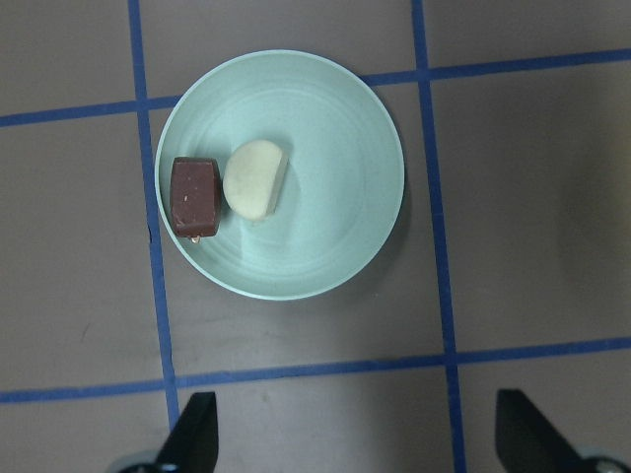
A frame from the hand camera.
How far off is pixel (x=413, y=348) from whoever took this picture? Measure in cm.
39 centimeters, roughly.
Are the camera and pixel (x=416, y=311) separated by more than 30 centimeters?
Yes
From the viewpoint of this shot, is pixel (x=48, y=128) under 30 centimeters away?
No
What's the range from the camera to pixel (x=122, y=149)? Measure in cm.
Depth: 39 centimeters.
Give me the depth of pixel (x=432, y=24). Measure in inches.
Around 15 inches.
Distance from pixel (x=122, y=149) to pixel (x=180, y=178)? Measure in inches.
roughly 3 inches
